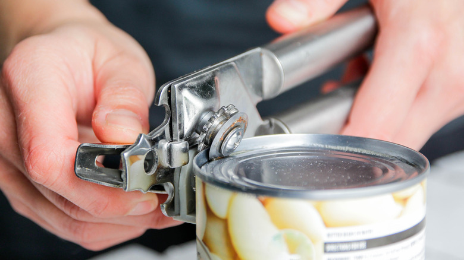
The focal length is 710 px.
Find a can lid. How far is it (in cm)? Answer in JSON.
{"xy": [314, 166], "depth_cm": 22.3}
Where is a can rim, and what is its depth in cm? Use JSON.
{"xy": [322, 144], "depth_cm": 23.9}
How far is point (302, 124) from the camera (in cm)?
28.6
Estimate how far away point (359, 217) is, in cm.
19.2
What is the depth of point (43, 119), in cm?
25.1
